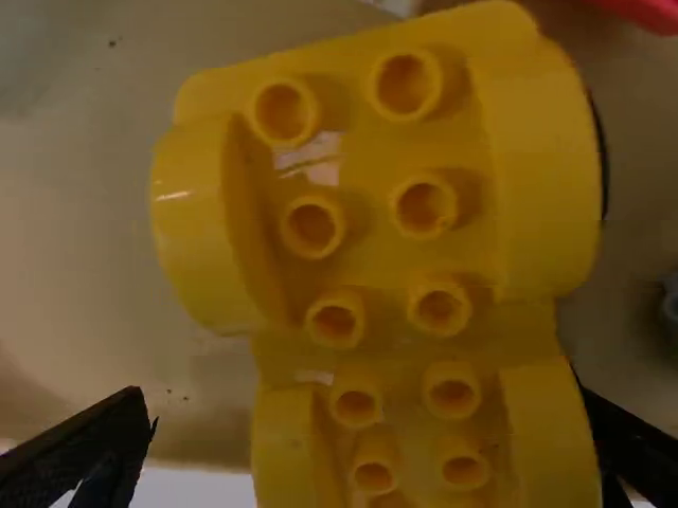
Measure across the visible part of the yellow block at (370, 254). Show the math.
Physical span ≈ 5.7 cm
Edge pixels: (158, 254), (595, 254)
Span in the image = 595 - 158 = 437 px
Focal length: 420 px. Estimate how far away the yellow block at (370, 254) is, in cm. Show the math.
Depth = focal length · physical span / span in the image = 420 · 5.7 / 437 = 5.5 cm
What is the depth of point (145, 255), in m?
0.092
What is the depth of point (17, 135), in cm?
8.4
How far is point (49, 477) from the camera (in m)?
0.065
